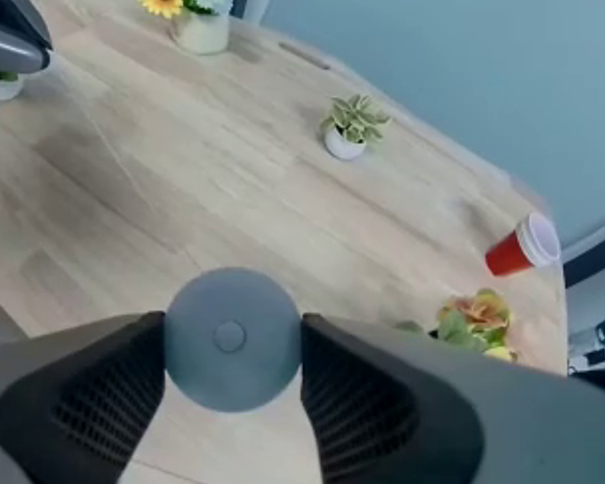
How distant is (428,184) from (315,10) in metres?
0.689

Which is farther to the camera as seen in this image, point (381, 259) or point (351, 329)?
point (381, 259)

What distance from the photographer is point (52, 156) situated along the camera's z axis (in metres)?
0.274

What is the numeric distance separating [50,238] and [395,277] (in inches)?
15.93

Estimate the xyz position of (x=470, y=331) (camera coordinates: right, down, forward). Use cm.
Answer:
(14.0, 7.8, 24.9)

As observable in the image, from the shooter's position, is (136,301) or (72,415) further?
(136,301)

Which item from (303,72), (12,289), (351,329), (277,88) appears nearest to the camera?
(351,329)

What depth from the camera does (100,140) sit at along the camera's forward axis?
0.309 m

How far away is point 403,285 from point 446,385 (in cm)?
35.1

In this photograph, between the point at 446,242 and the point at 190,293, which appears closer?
the point at 190,293

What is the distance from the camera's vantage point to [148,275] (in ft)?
0.917

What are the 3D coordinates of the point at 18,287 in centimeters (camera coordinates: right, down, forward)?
(-26.7, 6.2, 21.7)

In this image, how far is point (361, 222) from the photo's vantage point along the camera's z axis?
1.355ft

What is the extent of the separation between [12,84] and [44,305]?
0.317 metres

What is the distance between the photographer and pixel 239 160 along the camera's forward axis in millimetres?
379

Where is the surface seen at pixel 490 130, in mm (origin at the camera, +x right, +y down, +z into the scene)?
(629, -327, 895)

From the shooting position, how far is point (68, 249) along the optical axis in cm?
25.2

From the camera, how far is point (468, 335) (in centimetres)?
24.1

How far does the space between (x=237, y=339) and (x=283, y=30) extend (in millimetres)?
1066

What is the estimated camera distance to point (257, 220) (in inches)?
13.94

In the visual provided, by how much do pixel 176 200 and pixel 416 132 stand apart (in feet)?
1.562

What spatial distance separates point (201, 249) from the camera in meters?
0.314

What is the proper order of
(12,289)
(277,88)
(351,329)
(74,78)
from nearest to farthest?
(351,329) → (12,289) → (74,78) → (277,88)
